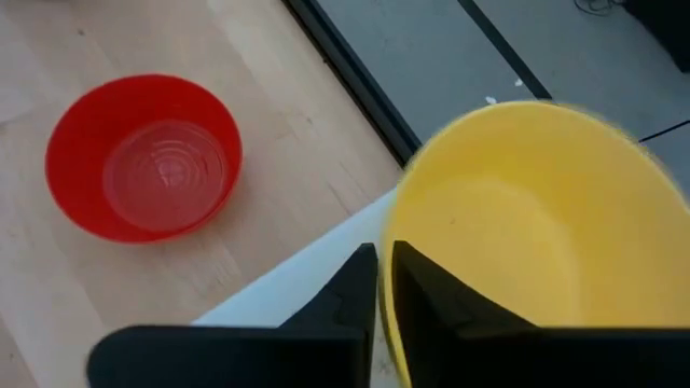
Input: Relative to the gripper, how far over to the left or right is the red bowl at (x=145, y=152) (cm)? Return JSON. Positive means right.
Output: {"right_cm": -16.8}
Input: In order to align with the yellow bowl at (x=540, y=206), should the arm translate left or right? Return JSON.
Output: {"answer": "right"}
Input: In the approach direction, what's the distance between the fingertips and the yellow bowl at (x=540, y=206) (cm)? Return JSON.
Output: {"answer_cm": 3.9}
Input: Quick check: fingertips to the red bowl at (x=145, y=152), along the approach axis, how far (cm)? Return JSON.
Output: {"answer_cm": 16.7}
